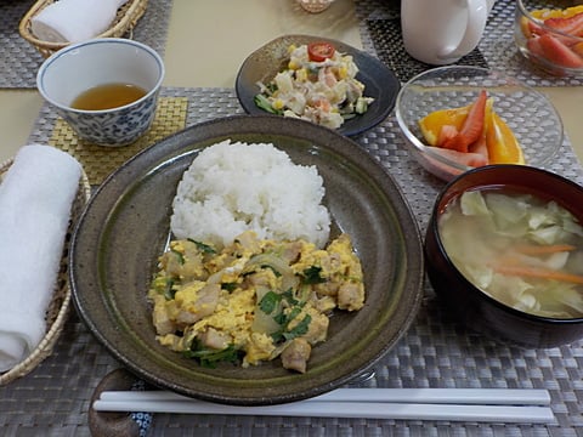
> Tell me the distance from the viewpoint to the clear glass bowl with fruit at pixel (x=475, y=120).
56.0 cm.
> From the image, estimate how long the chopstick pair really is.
25.1 cm.
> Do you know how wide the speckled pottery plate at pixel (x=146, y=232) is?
21.2 cm.
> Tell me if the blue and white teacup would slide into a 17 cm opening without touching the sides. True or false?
True.
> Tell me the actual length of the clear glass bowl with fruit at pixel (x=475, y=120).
12.4 cm.
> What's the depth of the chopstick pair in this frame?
43.8 cm.
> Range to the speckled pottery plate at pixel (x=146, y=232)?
50.6 cm.
